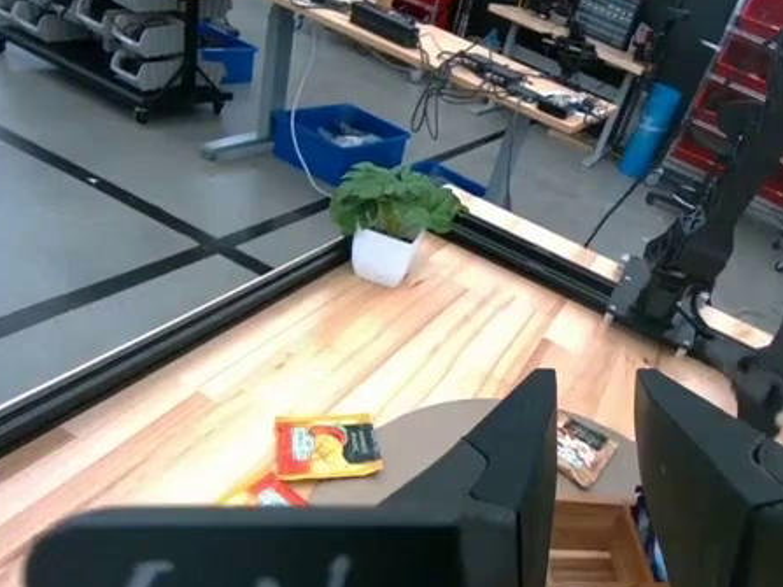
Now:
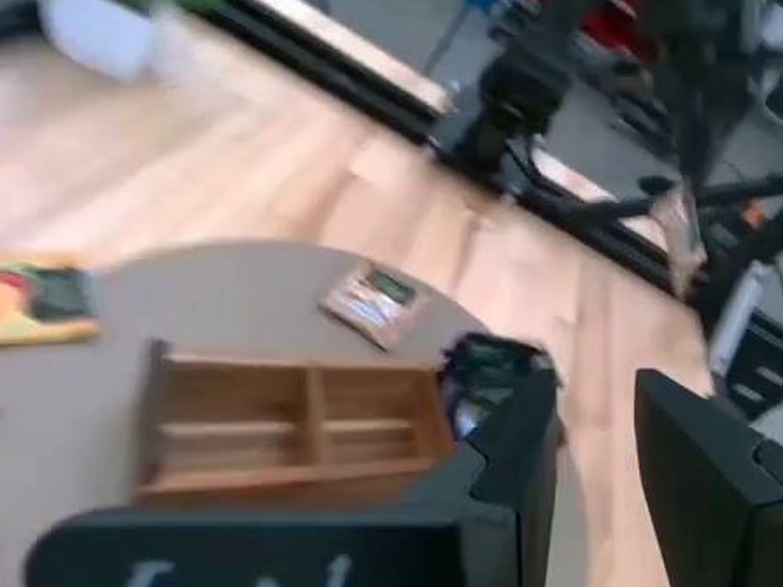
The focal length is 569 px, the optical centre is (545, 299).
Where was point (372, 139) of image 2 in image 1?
[561, 310]
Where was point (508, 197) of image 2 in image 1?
[681, 350]
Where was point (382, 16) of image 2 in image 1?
[554, 202]
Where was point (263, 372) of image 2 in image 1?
hidden
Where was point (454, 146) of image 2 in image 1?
[628, 309]
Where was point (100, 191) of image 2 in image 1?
[380, 367]
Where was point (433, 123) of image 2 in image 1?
[610, 292]
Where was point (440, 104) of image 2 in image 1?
[613, 274]
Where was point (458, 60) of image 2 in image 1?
[621, 229]
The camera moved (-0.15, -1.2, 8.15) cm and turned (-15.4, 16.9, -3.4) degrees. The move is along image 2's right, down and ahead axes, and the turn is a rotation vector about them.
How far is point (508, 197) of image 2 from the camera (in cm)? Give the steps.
Same point in image 1: (681, 350)
Lens distortion: small
With the camera's turn undone = (681, 350) rotated by (15.4, -16.9, 3.4) degrees = (512, 198)
Disparity in x = 512 - 508 = 4 px, too small to triangulate
Estimated depth ~ 68.1 cm
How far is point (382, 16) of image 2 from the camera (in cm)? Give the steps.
Same point in image 1: (554, 202)
Lens distortion: small
With the camera's turn undone = (554, 202) rotated by (15.4, -16.9, 3.4) degrees = (385, 19)
Disparity in x = 385 - 382 = 3 px, too small to triangulate
Estimated depth ~ 297.9 cm
